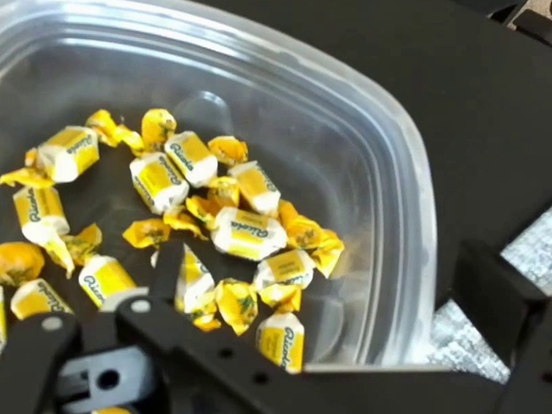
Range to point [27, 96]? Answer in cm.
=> About 19.0cm from the camera.
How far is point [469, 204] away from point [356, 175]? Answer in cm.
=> approx 5.9cm
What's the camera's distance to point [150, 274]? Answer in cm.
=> The camera is 18.7cm from point [150, 274].
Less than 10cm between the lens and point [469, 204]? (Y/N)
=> N.
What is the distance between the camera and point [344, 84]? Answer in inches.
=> Estimated at 7.5in.
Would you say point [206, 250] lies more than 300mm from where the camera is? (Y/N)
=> N.
